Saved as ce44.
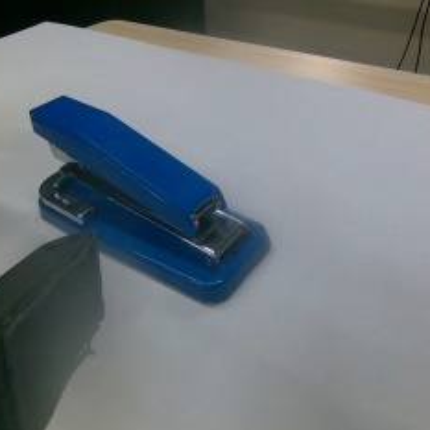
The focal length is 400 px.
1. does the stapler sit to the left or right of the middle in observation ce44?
left
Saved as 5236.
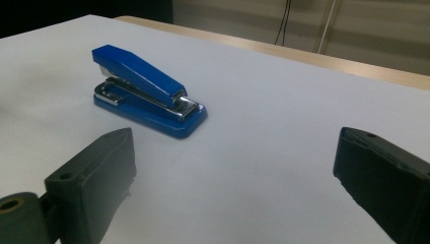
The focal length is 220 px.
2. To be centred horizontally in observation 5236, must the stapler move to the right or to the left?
right
